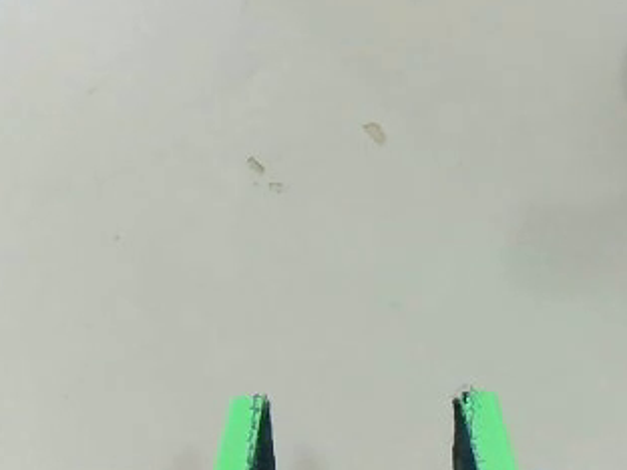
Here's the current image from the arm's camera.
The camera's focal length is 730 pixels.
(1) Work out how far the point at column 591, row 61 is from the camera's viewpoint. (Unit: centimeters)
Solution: Around 36.0cm.
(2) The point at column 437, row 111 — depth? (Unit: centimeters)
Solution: Roughly 34.9cm from the viewpoint.
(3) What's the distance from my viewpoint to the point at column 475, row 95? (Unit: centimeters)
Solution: About 35.2cm from the camera.
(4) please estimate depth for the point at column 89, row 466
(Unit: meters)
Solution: About 0.297m.
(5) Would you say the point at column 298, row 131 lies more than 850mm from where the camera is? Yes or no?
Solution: no
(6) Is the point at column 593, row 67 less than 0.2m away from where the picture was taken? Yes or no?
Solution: no
